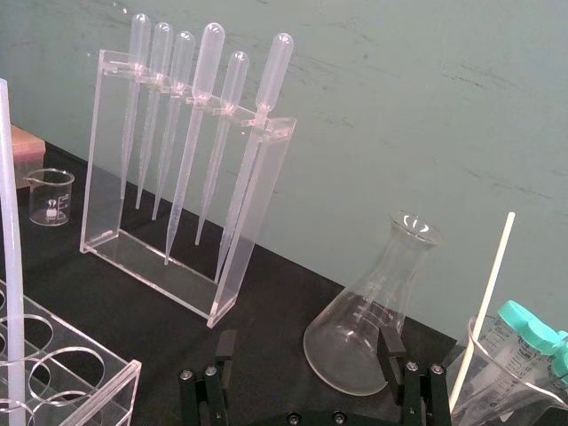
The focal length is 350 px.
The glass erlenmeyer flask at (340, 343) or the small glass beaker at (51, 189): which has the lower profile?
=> small glass beaker
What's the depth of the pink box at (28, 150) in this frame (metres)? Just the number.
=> 0.384
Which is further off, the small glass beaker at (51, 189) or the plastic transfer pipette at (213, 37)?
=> small glass beaker
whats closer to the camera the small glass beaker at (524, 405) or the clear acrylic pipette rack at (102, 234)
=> small glass beaker
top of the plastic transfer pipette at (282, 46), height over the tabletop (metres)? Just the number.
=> 0.236
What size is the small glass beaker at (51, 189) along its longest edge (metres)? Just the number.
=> 0.060
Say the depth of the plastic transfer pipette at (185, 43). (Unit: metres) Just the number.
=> 0.247
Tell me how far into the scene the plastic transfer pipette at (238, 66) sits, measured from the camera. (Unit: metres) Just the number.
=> 0.235
